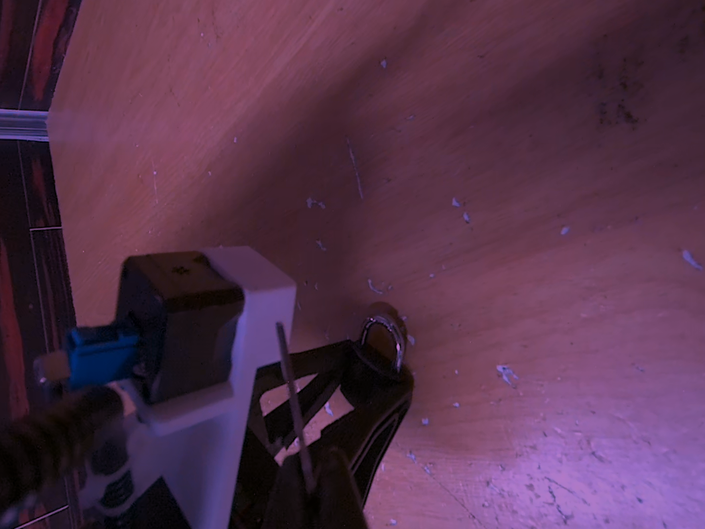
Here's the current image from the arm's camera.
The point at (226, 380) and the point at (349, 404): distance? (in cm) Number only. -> 13.4
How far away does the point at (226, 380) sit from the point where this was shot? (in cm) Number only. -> 13.3
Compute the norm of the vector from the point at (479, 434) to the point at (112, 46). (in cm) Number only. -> 51.6
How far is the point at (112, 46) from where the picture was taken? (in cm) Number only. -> 47.0
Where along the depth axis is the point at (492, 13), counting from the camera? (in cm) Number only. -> 17.0
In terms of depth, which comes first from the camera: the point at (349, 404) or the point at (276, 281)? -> point at (276, 281)
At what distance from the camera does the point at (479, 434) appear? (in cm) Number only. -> 20.4
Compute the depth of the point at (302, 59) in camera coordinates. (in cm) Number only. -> 24.9
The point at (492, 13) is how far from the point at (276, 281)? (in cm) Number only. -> 12.7
